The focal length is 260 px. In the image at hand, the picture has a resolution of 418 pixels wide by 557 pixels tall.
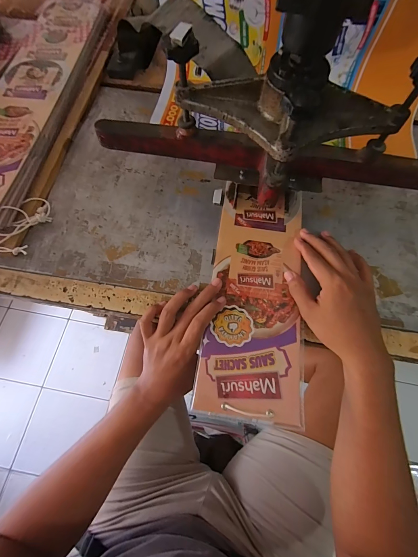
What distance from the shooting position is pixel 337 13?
21.2 cm

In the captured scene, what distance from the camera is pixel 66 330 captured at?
48.58 inches

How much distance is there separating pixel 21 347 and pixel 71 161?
1.121m

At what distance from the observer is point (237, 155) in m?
0.359

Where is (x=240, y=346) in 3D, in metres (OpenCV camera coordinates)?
(0.040, 0.085, 0.328)

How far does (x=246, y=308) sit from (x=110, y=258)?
204 millimetres

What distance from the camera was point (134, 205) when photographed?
1.355 feet

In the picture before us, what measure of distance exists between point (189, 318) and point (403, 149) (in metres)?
0.494

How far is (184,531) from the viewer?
0.383 meters

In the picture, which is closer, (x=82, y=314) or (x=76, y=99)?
(x=76, y=99)

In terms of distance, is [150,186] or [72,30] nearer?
[150,186]

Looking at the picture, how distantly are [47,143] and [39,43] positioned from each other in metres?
0.274

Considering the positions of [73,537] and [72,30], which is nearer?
[73,537]

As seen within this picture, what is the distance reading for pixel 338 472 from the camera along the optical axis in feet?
1.073

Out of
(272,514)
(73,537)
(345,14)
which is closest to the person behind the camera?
(345,14)

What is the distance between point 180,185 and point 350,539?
51.9 cm

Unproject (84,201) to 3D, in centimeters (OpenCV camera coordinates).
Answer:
(-19.8, -12.2, 41.4)

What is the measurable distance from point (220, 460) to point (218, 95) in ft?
2.165

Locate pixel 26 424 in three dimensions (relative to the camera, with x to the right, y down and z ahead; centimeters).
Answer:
(-76.7, 61.4, 109.4)

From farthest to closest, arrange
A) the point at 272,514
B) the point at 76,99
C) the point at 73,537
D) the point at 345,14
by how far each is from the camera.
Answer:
the point at 76,99 > the point at 272,514 > the point at 73,537 > the point at 345,14

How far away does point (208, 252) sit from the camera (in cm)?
38.0

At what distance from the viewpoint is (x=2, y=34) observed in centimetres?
55.2

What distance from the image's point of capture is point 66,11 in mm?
564
